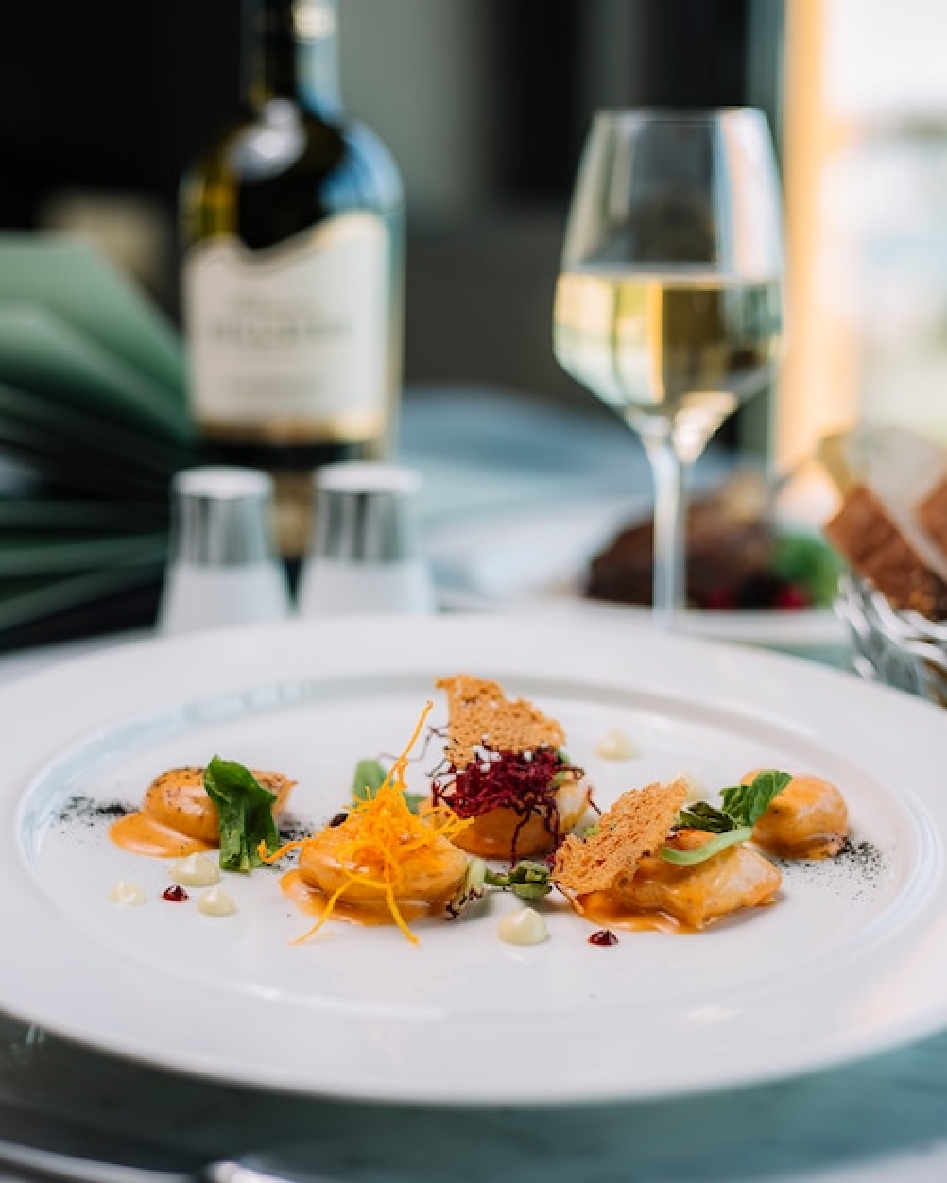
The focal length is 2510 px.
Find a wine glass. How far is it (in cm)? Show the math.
Position in the image: (671, 290)
Endpoints: (664, 626), (679, 112)
Apparent size = sqrt((679 - 664)**2 + (626 - 112)**2) = 514 px
True size ~ 19.6 cm
Distance from the camera = focal length * true size / apparent size = 2510 * 19.6 / 514 = 95.7 cm
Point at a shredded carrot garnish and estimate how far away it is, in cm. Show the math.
Position in the image: (382, 840)
Endpoints: (301, 942), (431, 703)
Apparent size = sqrt((431 - 301)**2 + (942 - 703)**2) = 272 px
True size ~ 7.4 cm
Distance from the camera = focal length * true size / apparent size = 2510 * 7.4 / 272 = 68.3 cm
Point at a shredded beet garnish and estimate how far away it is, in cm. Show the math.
Position in the image: (505, 785)
Endpoints: (431, 788), (581, 775)
Apparent size = sqrt((581 - 431)**2 + (788 - 775)**2) = 151 px
True size ~ 4.3 cm
Distance from the camera = focal length * true size / apparent size = 2510 * 4.3 / 151 = 71.5 cm
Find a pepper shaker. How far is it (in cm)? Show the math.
Position in the image: (222, 552)
Endpoints: (220, 626), (225, 467)
Apparent size = sqrt((225 - 220)**2 + (626 - 467)**2) = 159 px
True size ~ 5.9 cm
Distance from the camera = focal length * true size / apparent size = 2510 * 5.9 / 159 = 93.1 cm
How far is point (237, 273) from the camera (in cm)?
102.6
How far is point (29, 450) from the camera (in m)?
1.044
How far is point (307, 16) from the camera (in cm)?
105.2
